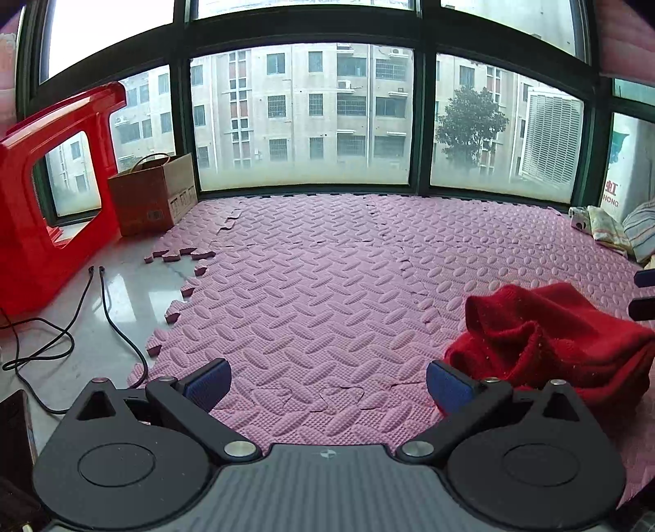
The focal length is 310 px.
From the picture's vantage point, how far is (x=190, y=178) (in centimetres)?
65.9

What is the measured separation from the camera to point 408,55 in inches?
22.46

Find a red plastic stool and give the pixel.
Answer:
(45, 197)

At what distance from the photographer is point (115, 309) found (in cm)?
33.9

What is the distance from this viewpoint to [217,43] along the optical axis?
0.52 meters

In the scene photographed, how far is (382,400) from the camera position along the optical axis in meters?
0.22

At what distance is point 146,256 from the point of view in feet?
1.50

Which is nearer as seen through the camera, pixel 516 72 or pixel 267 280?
pixel 267 280

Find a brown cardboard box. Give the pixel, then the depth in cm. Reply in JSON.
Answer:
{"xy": [154, 197], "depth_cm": 53.7}

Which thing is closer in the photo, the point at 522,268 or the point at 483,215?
the point at 522,268

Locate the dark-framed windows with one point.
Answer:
(303,119)

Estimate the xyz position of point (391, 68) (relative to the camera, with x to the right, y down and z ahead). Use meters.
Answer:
(0.151, -0.541, 0.595)

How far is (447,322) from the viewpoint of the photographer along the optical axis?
30.5 centimetres

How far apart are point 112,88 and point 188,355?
0.70 meters

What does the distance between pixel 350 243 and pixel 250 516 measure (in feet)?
1.48

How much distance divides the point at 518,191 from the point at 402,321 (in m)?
0.76

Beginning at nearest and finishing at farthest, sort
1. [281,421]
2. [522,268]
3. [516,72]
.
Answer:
[281,421] < [522,268] < [516,72]

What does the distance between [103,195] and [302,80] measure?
53.3 centimetres

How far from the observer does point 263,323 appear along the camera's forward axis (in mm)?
308

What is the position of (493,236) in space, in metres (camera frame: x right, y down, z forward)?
(0.309, -0.099, 0.512)
